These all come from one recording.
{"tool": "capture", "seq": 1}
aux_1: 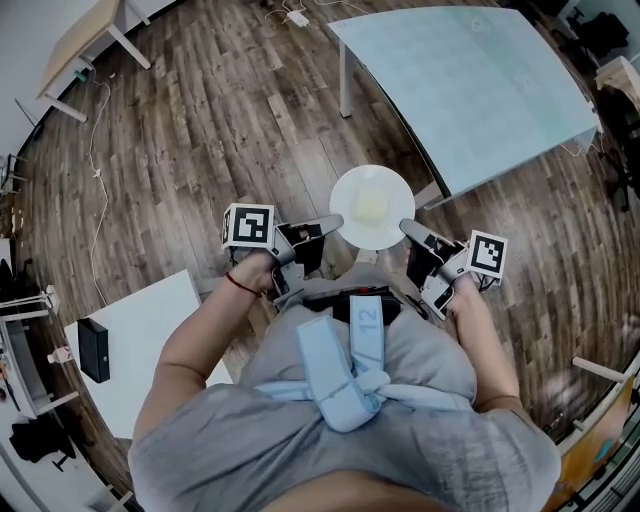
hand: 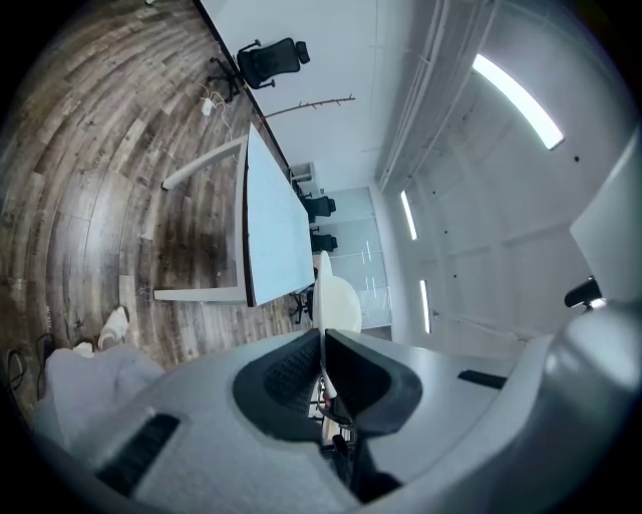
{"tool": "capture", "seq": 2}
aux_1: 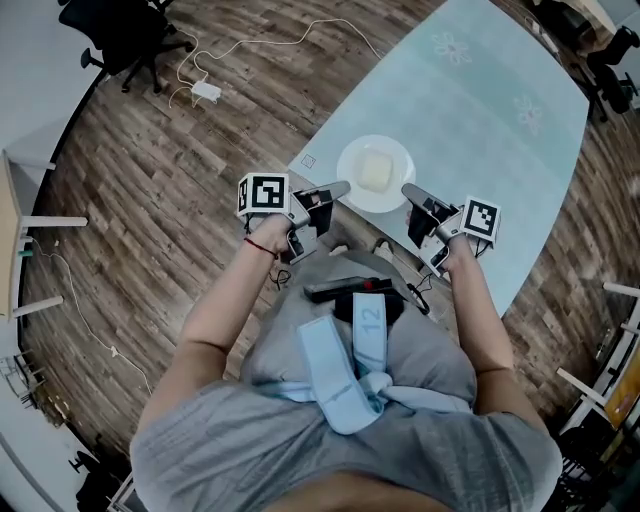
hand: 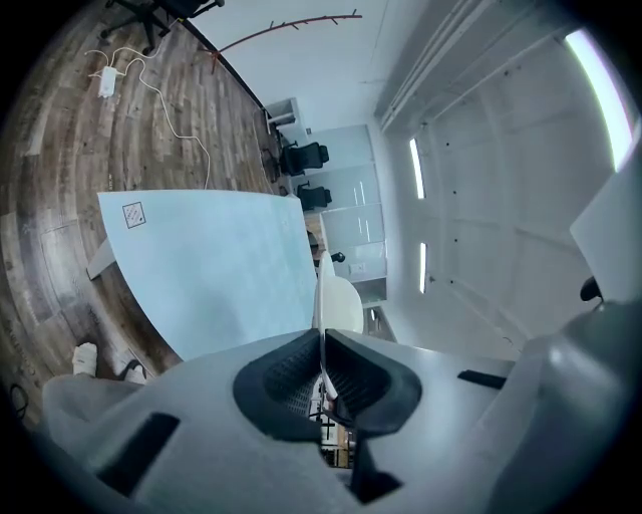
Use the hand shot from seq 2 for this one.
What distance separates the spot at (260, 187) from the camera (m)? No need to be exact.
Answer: Approximately 2.0 m
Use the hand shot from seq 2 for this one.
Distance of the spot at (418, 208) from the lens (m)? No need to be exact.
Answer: Approximately 3.5 m
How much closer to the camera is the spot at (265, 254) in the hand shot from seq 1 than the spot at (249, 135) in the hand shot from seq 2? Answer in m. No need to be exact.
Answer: 1.2 m
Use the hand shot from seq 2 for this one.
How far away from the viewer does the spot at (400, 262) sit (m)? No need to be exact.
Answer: Approximately 4.1 m
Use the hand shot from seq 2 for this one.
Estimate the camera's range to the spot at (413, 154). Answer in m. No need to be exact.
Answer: Approximately 2.2 m
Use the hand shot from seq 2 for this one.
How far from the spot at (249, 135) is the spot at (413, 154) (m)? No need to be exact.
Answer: Approximately 2.8 m
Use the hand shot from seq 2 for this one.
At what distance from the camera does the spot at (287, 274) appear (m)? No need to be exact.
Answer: Approximately 0.7 m
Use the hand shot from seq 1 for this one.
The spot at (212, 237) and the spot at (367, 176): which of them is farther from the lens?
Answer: The spot at (367, 176)
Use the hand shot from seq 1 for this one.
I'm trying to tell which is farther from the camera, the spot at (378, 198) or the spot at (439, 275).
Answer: The spot at (378, 198)
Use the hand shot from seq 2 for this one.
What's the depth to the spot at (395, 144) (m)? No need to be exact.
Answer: Approximately 3.1 m
